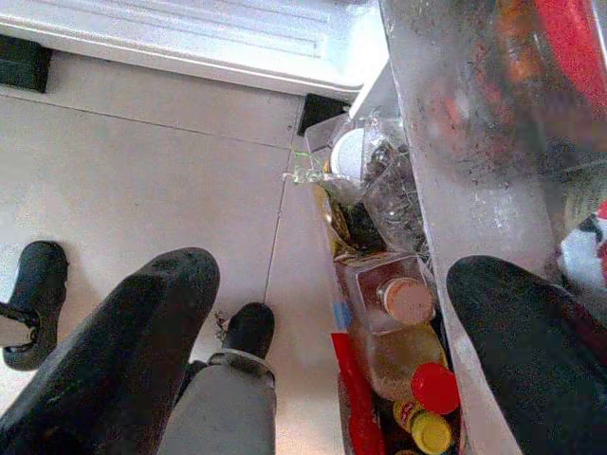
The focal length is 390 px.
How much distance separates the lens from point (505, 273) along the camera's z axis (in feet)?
0.281

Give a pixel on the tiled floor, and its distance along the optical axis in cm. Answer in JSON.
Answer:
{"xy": [143, 171], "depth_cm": 63.0}

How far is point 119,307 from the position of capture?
68mm

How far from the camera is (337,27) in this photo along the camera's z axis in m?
0.563

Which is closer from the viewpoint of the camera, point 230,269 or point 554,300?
point 554,300

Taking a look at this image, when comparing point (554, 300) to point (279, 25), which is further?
point (279, 25)

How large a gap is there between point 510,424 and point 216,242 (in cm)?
58.5

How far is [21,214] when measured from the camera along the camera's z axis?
24.11 inches

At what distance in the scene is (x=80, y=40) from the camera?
22.17 inches

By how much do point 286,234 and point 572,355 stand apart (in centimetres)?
58.0

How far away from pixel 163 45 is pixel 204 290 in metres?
0.567

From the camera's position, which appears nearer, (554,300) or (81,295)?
(554,300)

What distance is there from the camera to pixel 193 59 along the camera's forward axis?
565mm

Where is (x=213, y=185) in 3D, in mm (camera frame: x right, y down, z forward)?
(-148, -65, 636)

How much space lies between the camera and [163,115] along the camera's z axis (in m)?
0.633

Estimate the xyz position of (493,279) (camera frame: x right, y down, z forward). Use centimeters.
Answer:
(4.3, 1.2, 8.7)

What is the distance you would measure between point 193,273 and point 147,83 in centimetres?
63.9

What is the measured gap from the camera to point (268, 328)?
608 millimetres
